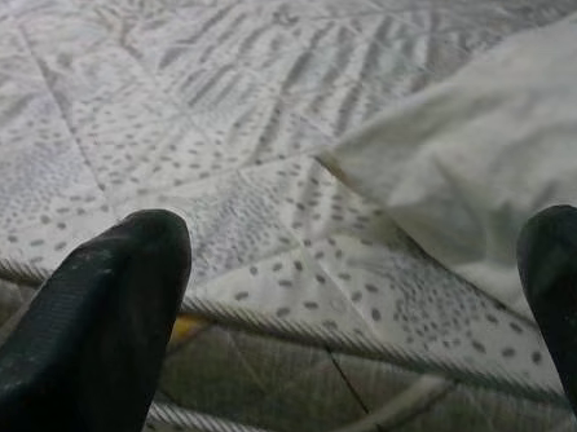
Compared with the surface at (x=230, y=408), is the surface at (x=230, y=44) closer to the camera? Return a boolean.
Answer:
False
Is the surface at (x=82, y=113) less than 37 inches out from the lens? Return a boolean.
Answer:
True
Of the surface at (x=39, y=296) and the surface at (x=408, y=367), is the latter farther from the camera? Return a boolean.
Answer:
True
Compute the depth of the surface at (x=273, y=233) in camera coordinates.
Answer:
Roughly 14.3 inches.
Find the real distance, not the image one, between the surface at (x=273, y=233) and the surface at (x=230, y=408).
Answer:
About 4.5 inches apart.
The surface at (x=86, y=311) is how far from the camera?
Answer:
2.6 inches from the camera.
